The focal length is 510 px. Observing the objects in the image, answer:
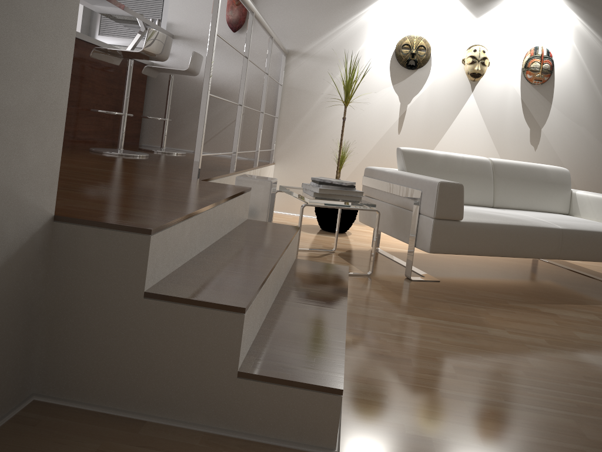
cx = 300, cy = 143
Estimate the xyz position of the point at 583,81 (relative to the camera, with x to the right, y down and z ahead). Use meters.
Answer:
(2.45, -0.54, 4.46)

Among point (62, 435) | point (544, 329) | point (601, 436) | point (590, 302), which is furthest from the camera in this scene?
point (590, 302)

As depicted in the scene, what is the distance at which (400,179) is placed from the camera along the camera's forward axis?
122 inches

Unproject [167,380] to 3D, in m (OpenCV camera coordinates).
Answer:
(-0.32, 0.57, 1.23)

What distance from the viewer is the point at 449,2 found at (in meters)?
4.58

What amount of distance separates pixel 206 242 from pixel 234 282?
372 mm

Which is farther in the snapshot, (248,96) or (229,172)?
(248,96)

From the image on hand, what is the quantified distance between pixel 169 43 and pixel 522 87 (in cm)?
302

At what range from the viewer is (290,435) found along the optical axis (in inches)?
47.3

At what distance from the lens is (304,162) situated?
4716 millimetres

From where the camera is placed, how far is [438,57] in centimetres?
459

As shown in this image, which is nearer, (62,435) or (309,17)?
(62,435)

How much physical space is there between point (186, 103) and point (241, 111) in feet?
5.81

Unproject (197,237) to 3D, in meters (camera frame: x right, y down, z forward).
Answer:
(-0.33, 0.30, 1.63)

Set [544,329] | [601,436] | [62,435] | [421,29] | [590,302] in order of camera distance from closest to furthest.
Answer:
[62,435]
[601,436]
[544,329]
[590,302]
[421,29]

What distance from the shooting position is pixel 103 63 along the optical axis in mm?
3955

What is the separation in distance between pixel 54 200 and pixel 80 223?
0.27ft

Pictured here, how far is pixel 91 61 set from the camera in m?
3.78

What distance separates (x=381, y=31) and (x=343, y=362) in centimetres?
371

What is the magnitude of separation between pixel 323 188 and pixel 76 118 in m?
1.97

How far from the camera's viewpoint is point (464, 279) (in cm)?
305

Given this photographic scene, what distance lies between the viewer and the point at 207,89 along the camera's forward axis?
2456 millimetres

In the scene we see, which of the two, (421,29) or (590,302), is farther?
(421,29)
